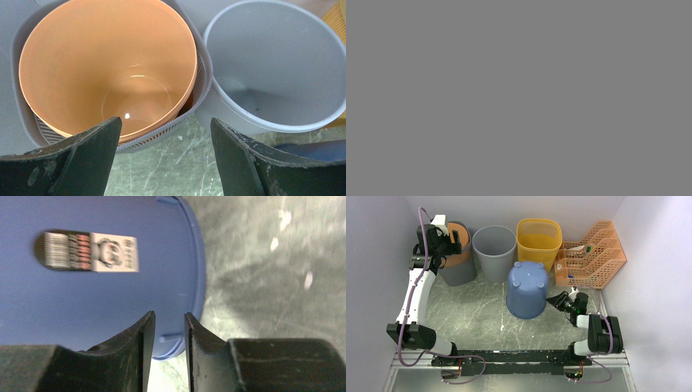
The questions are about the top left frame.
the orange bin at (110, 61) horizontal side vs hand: Left.
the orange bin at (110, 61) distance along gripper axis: 246mm.
